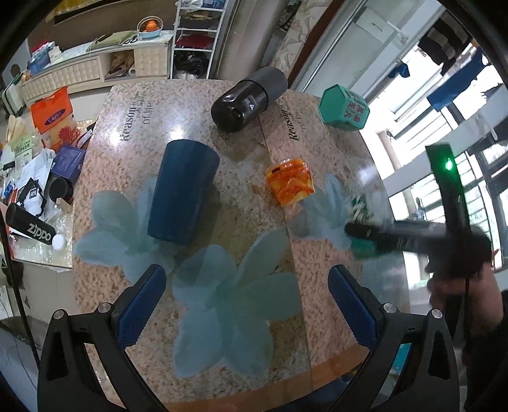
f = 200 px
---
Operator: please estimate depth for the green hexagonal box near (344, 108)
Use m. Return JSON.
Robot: {"result_m": 0.359}
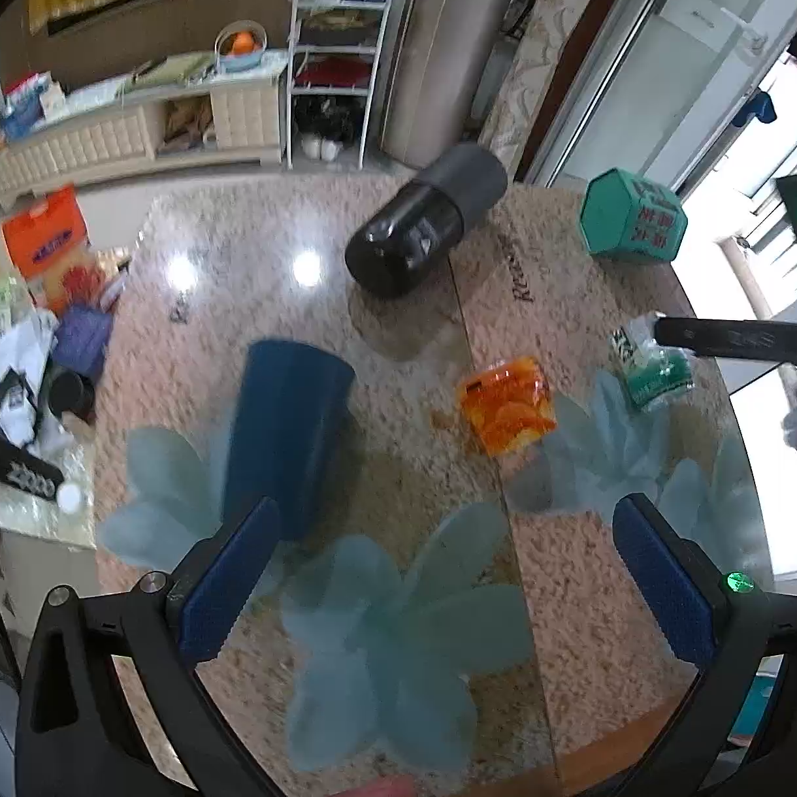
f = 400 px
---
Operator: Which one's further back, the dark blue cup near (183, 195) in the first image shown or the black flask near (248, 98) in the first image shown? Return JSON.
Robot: {"result": "black flask"}
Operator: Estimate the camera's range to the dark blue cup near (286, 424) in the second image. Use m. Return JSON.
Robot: {"result_m": 0.219}
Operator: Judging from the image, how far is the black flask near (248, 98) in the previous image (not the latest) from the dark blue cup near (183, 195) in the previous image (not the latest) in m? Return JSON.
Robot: {"result_m": 0.197}
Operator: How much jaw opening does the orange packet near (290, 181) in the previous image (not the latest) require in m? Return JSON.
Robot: {"result_m": 0.062}
